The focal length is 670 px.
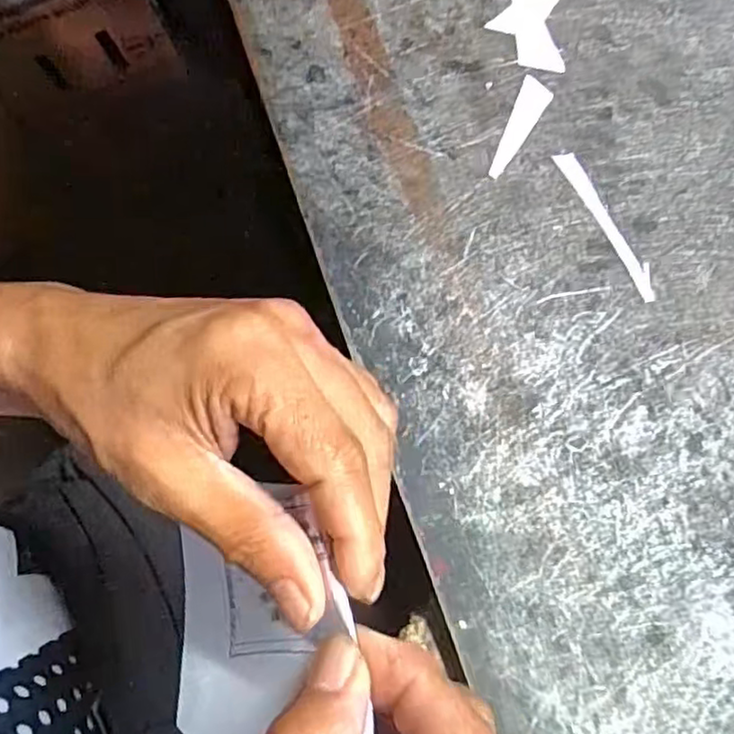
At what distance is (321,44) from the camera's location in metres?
0.31

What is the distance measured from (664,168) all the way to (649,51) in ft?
0.20

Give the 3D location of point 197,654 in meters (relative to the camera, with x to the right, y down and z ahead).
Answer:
(-0.059, 0.099, 0.231)

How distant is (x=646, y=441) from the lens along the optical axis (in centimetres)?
25.5

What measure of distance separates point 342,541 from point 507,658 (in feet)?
0.29

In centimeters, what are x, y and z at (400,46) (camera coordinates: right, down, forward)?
(1.6, -14.9, 31.0)

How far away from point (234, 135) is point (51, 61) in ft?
1.24

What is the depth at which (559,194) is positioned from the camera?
28.7 centimetres

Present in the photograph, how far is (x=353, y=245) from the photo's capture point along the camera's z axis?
0.920 feet

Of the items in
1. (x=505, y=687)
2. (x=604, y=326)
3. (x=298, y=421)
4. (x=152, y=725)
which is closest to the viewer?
(x=298, y=421)

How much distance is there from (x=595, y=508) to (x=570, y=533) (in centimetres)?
1.3

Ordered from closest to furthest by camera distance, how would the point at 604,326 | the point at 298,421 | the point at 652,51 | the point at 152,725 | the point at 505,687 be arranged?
1. the point at 298,421
2. the point at 505,687
3. the point at 604,326
4. the point at 652,51
5. the point at 152,725

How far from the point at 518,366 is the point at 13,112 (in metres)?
1.41

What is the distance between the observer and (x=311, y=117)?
29.9cm

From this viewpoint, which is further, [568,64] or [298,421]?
[568,64]

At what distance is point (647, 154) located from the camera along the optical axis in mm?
291

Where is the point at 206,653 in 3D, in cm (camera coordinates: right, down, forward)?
(-5.5, 9.8, 22.9)

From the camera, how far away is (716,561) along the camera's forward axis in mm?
241

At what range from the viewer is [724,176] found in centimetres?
28.6

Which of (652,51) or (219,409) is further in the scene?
(652,51)

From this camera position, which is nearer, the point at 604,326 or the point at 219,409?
the point at 219,409

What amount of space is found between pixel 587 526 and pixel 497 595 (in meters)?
0.04

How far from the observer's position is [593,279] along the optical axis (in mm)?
275
